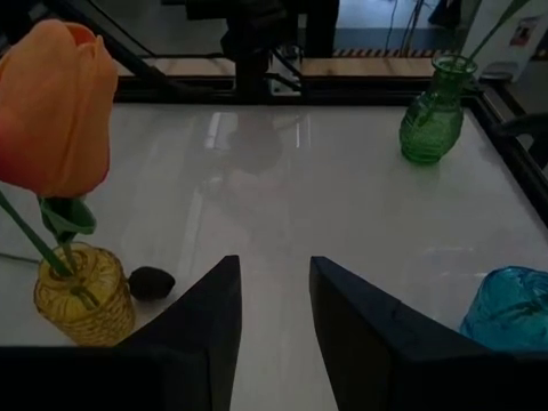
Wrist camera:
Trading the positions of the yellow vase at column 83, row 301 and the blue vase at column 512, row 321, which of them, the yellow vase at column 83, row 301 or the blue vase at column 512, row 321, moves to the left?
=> The blue vase.
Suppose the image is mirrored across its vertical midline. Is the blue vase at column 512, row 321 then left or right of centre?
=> Left.
